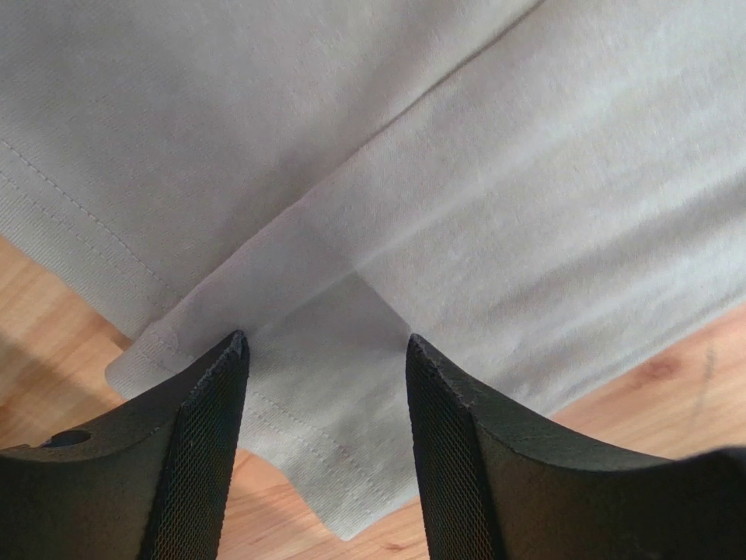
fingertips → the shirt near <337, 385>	0.020 meters.
